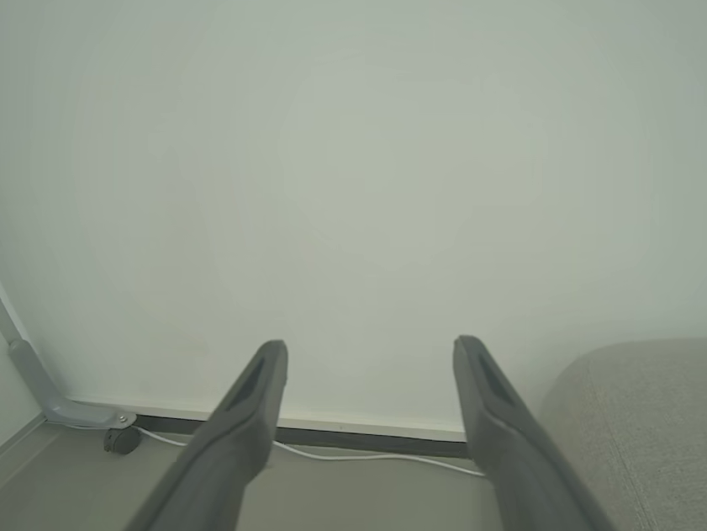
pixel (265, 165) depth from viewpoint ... 59.4 cm
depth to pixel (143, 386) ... 84.2 cm
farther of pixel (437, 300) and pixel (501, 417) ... Pixel (437, 300)
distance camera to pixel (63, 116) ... 63.2 cm
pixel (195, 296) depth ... 71.4 cm
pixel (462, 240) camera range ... 57.2 cm
